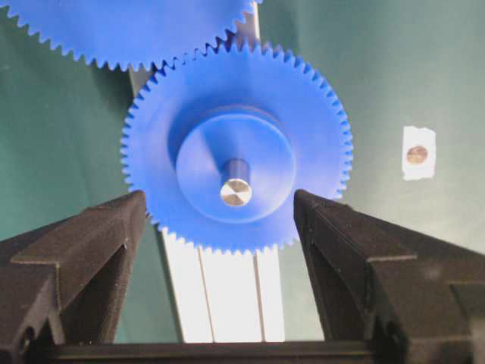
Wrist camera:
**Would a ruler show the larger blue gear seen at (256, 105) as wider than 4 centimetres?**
yep

